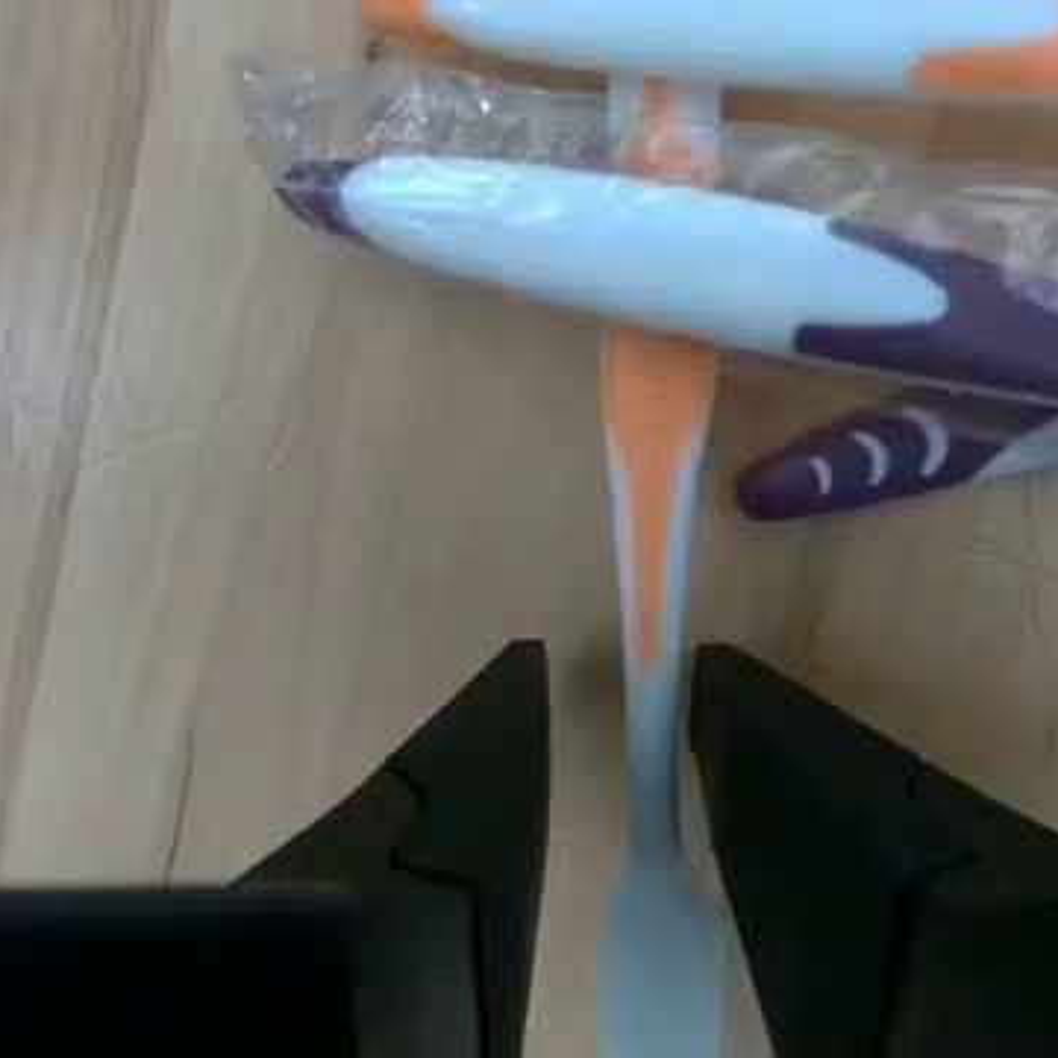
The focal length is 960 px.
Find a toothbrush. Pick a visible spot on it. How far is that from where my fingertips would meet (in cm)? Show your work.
Where the fingertips would meet: pixel (635, 684), depth ≈ 10.9 cm
Toothbrush: pixel (762, 277), depth ≈ 8.4 cm
Forward = object depth - fingertip depth = 8.4 - 10.9 = -2.5 cm
Right of the fingertips ≈ 0.9 cm
Down from the fingertips ≈ -4.0 cm
Total distance = √(forward² + right² + down²) = √((-2.5)² + 0.9² + (-4.0)²) = 4.8 cm
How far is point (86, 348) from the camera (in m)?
0.12
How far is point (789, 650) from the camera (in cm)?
10.5
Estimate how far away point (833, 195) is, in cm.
8.9
